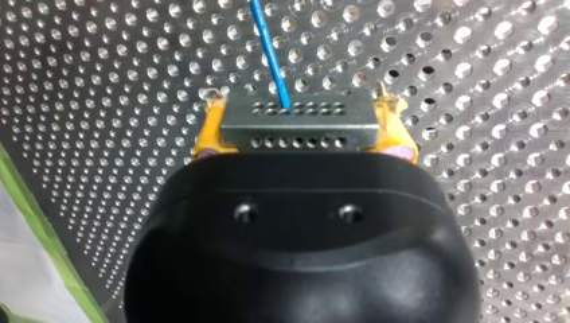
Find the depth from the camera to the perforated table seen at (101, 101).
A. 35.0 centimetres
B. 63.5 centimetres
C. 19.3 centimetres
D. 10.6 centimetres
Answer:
A
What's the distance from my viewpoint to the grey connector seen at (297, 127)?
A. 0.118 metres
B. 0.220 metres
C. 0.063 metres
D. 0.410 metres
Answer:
A
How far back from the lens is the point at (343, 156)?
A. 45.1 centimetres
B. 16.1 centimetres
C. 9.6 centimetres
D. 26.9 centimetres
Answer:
C
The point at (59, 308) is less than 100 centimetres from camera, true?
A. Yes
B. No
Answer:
A
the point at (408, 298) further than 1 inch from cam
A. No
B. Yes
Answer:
B
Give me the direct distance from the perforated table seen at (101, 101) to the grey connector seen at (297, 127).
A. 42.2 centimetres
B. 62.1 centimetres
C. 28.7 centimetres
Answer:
C
